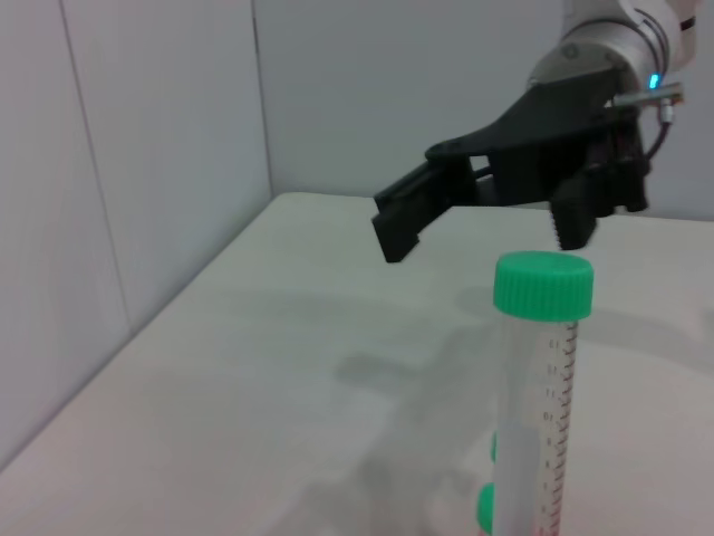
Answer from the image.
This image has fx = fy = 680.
Prompt: Identify whichever of point <695, 455> and point <218, 238> lies farther from the camera.
Response: Point <218, 238>.

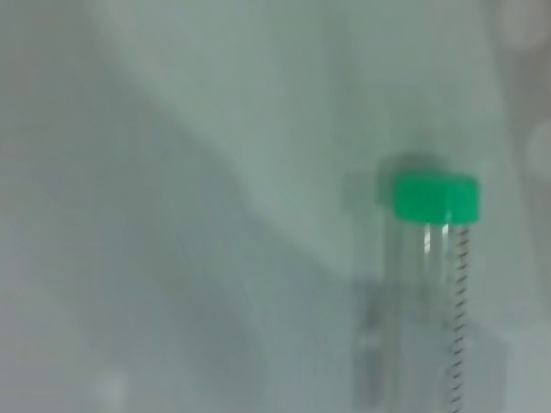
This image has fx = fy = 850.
Prompt: Identify whichever of point <323, 49> and point <522, 345> lies farther from the camera.
Response: Point <522, 345>.

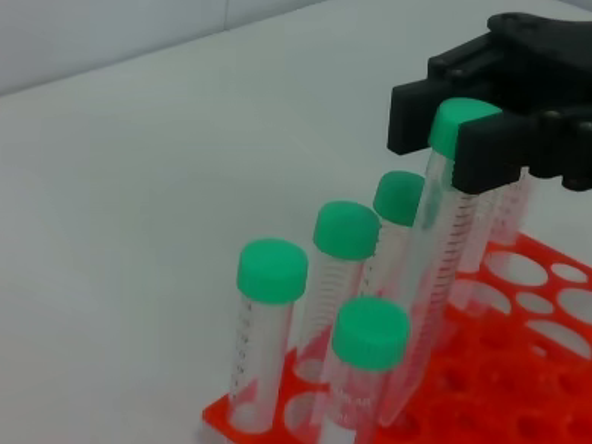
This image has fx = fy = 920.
Prompt: Identify whichever of point <292, 146> and point <215, 443> lies farther from the camera.
Response: Point <292, 146>.

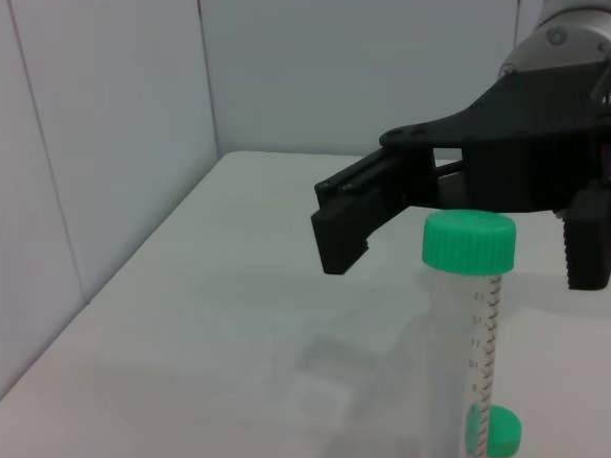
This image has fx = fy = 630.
Prompt: Identify whichever of point <591, 356> and point <217, 241> lies farther from the camera.
Response: Point <217, 241>.

